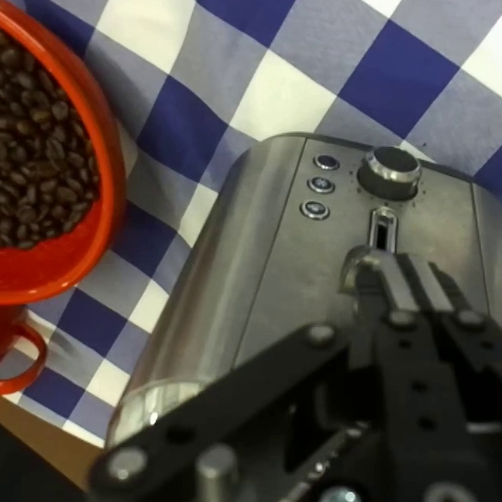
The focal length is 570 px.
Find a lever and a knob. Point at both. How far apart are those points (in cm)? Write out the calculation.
Lever: pixel (383, 228), depth ~ 23.0 cm
Knob: pixel (390, 174), depth ~ 24.1 cm
Difference in the image plane ~ 2.4 cm
Depth difference = 24.1 - 23.0 = 1.1 cm
Distance = sqrt(difference in the image plane**2 + depth difference**2) = sqrt(2.4**2 + 1.1**2) = 2.6 cm
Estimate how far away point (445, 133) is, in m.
0.28
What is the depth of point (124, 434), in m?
0.17
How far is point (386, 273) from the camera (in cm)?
15.7
